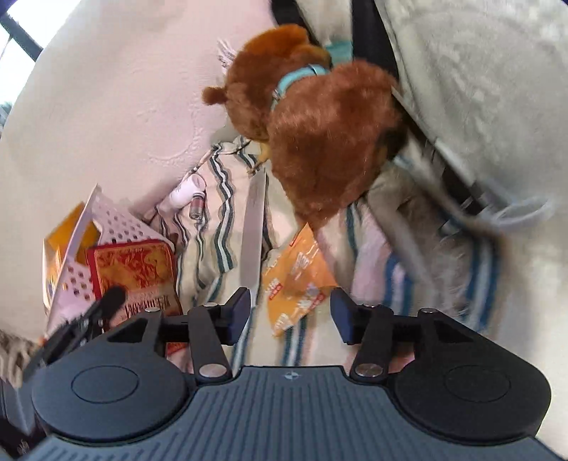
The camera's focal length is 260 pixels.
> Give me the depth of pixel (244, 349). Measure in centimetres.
20.8 cm.
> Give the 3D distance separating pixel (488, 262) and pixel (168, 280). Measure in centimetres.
26.3 cm.
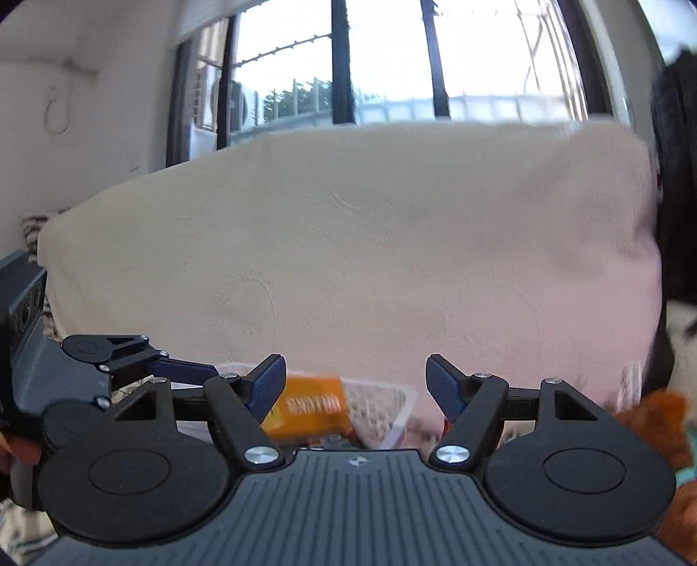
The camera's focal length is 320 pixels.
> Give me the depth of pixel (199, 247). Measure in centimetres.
58.4 cm.
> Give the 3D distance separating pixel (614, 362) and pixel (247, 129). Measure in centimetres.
176.1 cm.
